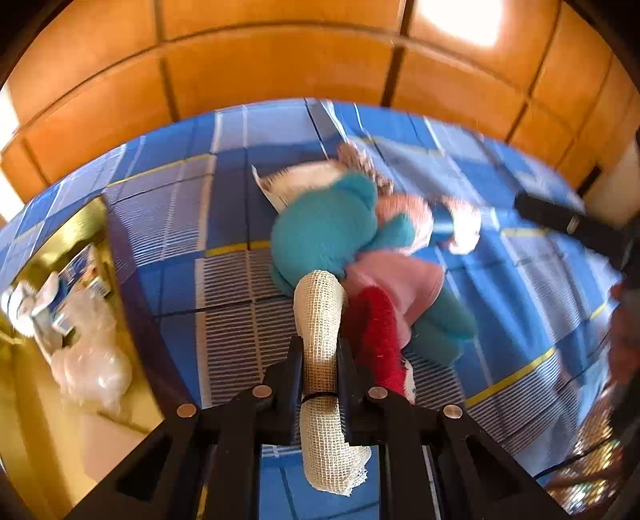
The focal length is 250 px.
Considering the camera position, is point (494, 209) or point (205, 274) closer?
point (205, 274)

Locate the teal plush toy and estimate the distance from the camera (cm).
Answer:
(328, 232), 13.2 cm

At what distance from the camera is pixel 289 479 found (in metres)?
0.11

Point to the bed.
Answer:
[224, 280]

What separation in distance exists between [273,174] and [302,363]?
7.79 inches

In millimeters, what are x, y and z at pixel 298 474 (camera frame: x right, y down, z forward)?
(-12, 116, 112)

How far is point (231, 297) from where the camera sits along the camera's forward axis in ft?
0.54

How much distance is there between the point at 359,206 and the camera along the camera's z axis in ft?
0.44

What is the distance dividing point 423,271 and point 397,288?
0.02 meters

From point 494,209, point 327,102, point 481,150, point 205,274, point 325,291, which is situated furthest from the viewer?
point 481,150

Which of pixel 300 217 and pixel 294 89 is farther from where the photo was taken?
pixel 294 89

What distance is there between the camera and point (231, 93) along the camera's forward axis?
29.1cm

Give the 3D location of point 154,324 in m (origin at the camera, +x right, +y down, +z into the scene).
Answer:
(-0.120, 0.033, 0.150)

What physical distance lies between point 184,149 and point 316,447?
341 mm

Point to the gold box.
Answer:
[80,232]

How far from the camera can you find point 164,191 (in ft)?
0.71

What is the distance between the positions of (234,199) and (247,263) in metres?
0.07

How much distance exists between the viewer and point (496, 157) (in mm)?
330

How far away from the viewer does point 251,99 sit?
31.1 cm

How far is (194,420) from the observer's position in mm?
60

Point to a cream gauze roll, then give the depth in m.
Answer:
(320, 320), 0.113 m
